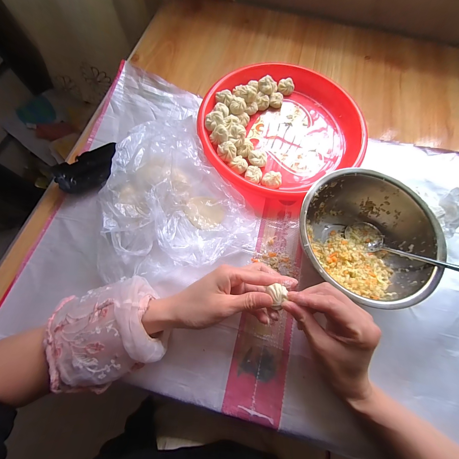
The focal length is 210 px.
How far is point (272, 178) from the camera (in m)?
0.350
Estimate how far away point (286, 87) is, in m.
0.428
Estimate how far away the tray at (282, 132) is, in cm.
39.4
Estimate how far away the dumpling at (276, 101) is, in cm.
42.5
